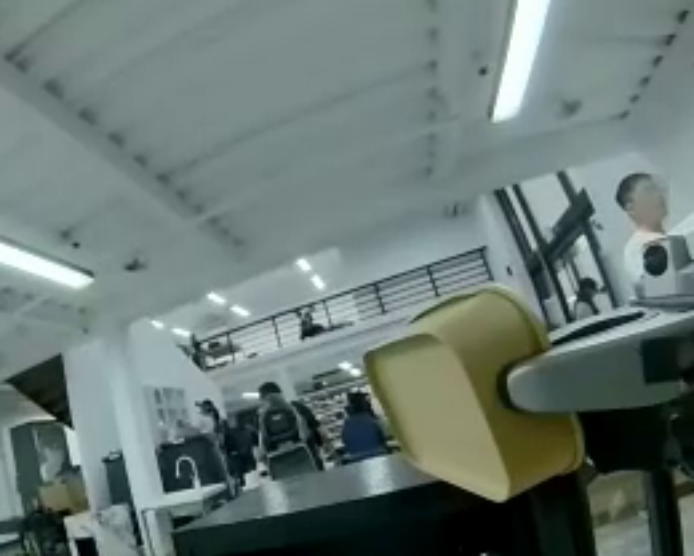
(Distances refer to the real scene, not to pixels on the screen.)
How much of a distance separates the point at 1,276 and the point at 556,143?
536.7cm

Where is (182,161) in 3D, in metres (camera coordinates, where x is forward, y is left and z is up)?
(2.679, 1.111, 0.850)

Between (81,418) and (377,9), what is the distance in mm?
4987

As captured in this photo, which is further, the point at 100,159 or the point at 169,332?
the point at 169,332

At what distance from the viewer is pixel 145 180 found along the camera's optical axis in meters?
2.512

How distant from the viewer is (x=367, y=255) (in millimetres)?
5041

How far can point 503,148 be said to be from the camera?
3.903 meters

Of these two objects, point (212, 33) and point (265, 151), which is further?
point (265, 151)

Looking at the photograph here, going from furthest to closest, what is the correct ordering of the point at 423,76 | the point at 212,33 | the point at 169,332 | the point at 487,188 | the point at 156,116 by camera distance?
the point at 169,332, the point at 487,188, the point at 423,76, the point at 156,116, the point at 212,33

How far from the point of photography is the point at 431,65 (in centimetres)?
263.6

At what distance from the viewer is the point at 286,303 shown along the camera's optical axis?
15.655 ft

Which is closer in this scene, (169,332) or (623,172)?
(623,172)

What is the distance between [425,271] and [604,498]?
3.171 m

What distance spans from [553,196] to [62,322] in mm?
6734

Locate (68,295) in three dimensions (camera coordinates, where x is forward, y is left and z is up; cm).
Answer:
(360.7, 289.8, -7.2)

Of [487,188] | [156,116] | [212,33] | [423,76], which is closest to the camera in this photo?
[212,33]

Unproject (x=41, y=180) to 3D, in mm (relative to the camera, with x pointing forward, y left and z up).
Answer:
(2188, 1933, 735)

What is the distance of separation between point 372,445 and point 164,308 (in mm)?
2774

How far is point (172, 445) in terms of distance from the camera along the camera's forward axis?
3813mm

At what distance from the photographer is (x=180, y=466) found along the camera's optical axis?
3.643m

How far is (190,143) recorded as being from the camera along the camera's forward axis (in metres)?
2.558

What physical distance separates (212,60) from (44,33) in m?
0.861

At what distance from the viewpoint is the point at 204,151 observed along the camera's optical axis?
267.5 cm
